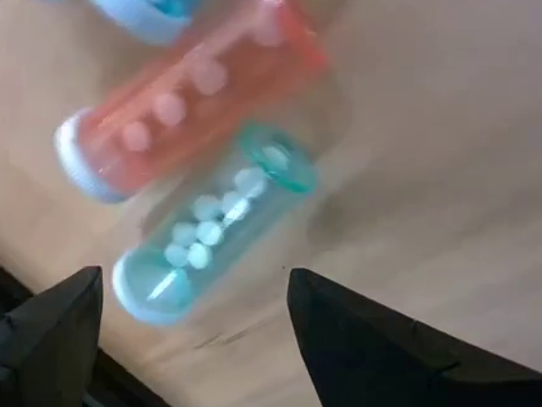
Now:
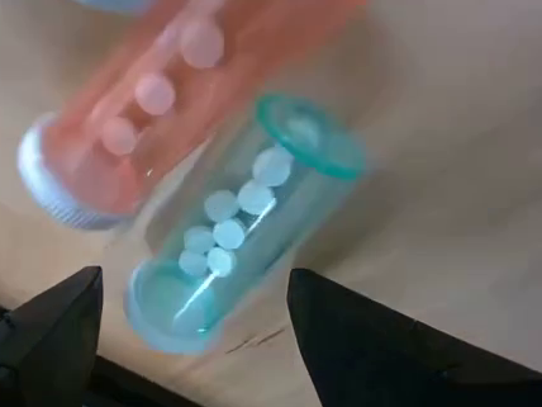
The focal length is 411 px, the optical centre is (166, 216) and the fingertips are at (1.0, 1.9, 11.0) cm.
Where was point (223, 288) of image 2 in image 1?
[198, 278]
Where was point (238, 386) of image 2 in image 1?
[200, 385]
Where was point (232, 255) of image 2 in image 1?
[208, 251]
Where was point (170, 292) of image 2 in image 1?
[154, 276]
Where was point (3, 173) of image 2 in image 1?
[37, 150]
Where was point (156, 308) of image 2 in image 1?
[139, 287]
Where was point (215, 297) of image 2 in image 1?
[191, 287]
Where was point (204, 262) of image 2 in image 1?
[185, 255]
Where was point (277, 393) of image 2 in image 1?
[234, 398]
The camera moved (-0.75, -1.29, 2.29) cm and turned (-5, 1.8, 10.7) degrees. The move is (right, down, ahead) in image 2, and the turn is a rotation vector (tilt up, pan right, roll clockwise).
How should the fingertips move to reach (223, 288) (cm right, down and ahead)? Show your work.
Same point in image 1: (198, 278)
Lens distortion: small
Corrected for the turn = (198, 278) rotated by (5, -1.8, -10.7) degrees = (192, 236)
Shift in y = 236 - 288 = -52 px
Pixels from centre = 236 - 216 = 20 px
Depth = (focal length × move down - pixels from centre × move ahead) / shift = (411 × (-1.29) - 20 × 2.29) / (-52) = (-530.19 - 45.8) / (-52) = -575.99 / (-52) = 11.1 cm
Right of the camera = (x - centre x) × depth / focal length = (223 - 166) × 11.1 / 411 = 1.5 cm
Down from the camera = (y - centre y) × depth / focal length = (288 - 216) × 11.1 / 411 = 1.9 cm
From the fingertips = (right, down, depth) - fingertips = (1.5, 1.9, 11.1) - (1.0, 1.9, 11.0) = (0.5, 0.0, 0.1) cm
Would closing now pinch that exact spot? yes
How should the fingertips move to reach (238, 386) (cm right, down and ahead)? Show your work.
Same point in image 1: (200, 385)
Lens distortion: small
Corrected for the turn = (200, 385) rotated by (5, -1.8, -10.7) degrees = (213, 337)
Shift in y = 337 - 386 = -49 px
Pixels from centre = 337 - 216 = 121 px
Depth = (focal length × move down - pixels from centre × move ahead) / shift = (411 × (-1.29) - 121 × 2.29) / (-49) = (-530.19 - 277.09) / (-49) = -807.28 / (-49) = 16.5 cm
Right of the camera = (x - centre x) × depth / focal length = (238 - 166) × 16.5 / 411 = 2.9 cm
Down from the camera = (y - centre y) × depth / focal length = (386 - 216) × 16.5 / 411 = 6.8 cm
From the fingertips = (right, down, depth) - fingertips = (2.9, 6.8, 16.5) - (1.0, 1.9, 11.0) = (1.9, 4.9, 5.5) cm
Would closing now pinch that exact spot? no
